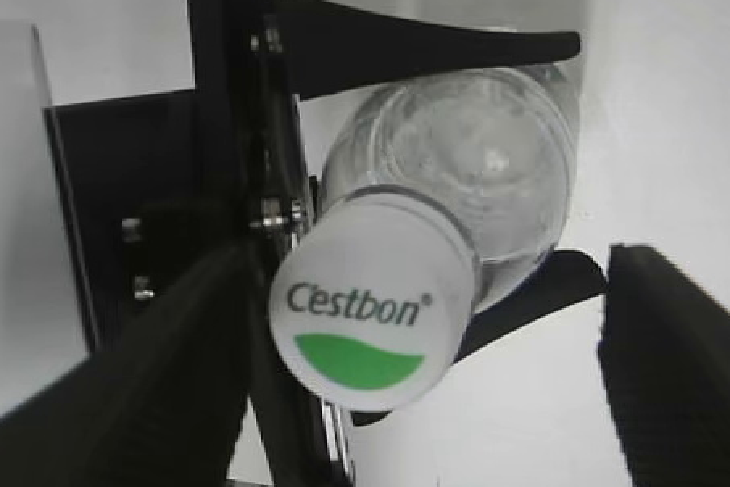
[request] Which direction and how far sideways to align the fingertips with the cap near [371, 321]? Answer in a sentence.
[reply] Measured left/right from the fingertips, the cap near [371, 321] sits 0.009 m to the left.
